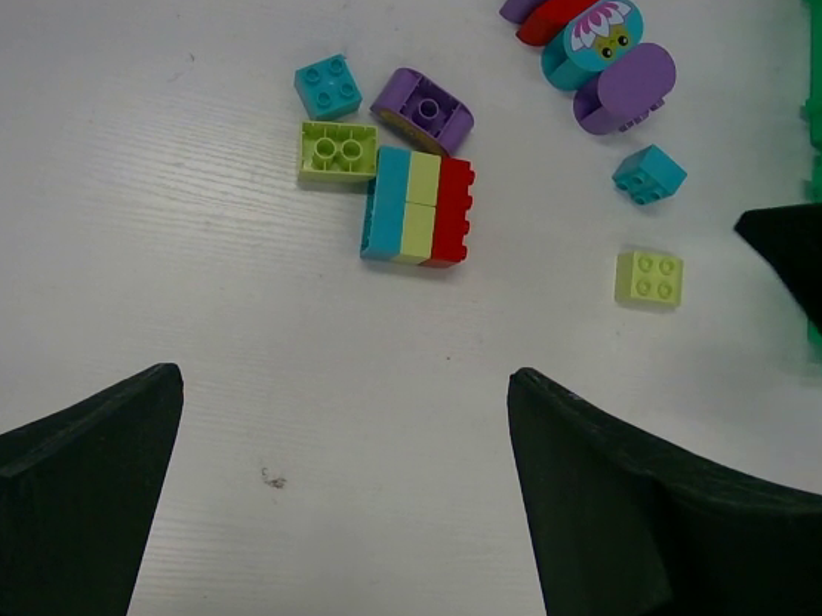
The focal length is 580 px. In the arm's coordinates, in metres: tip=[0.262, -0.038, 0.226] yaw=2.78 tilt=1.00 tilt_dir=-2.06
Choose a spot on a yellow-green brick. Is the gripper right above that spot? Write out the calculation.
Yellow-green brick: at (649, 274)
Spot straight below the gripper: (284, 374)
Offset right in the picture: about 0.238 m
Offset up in the picture: about 0.067 m
Picture right, in the arm's axes = (cos(yaw), sin(yaw)) = (cos(2.78), sin(2.78)) = (-0.935, 0.354)
Picture up, in the arm's axes = (-sin(yaw), cos(yaw)) = (-0.354, -0.935)
Move = offset right * picture right + offset up * picture up = 0.238 * (-0.935, 0.354) + 0.067 * (-0.354, -0.935) = (-0.246, 0.022) m
New position = tip + move = (0.262, -0.038) + (-0.246, 0.022) = (0.016, -0.016) m
Distance to move = sqrt((-0.246)^2 + 0.022^2) = 0.247 m
Lined up (within 0.02 m)? 0.247 >= 0.02, so no
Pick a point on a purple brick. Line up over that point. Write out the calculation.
Purple brick: at (412, 104)
Spot straight below the gripper: (284, 374)
Offset right in the picture: about 0.075 m
Offset up in the picture: about 0.170 m
Picture right, in the arm's axes = (cos(yaw), sin(yaw)) = (cos(2.78), sin(2.78)) = (-0.935, 0.354)
Picture up, in the arm's axes = (-sin(yaw), cos(yaw)) = (-0.354, -0.935)
Move = offset right * picture right + offset up * picture up = 0.075 * (-0.935, 0.354) + 0.170 * (-0.354, -0.935) = (-0.130, -0.132) m
New position = tip + move = (0.262, -0.038) + (-0.130, -0.132) = (0.132, -0.170) m
Distance to move = sqrt((-0.130)^2 + (-0.132)^2) = 0.185 m
Lined up to begin with (within 0.02 m)? 0.185 >= 0.02, so no
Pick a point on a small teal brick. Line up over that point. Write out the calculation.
Small teal brick: at (326, 85)
Spot straight below the gripper: (284, 374)
Offset right in the picture: about 0.020 m
Offset up in the picture: about 0.176 m
Picture right, in the arm's axes = (cos(yaw), sin(yaw)) = (cos(2.78), sin(2.78)) = (-0.935, 0.354)
Picture up, in the arm's axes = (-sin(yaw), cos(yaw)) = (-0.354, -0.935)
Move = offset right * picture right + offset up * picture up = 0.020 * (-0.935, 0.354) + 0.176 * (-0.354, -0.935) = (-0.081, -0.157) m
New position = tip + move = (0.262, -0.038) + (-0.081, -0.157) = (0.181, -0.195) m
Distance to move = sqrt((-0.081)^2 + (-0.157)^2) = 0.177 m
Lined up to begin with (within 0.02 m)? 0.177 >= 0.02, so no
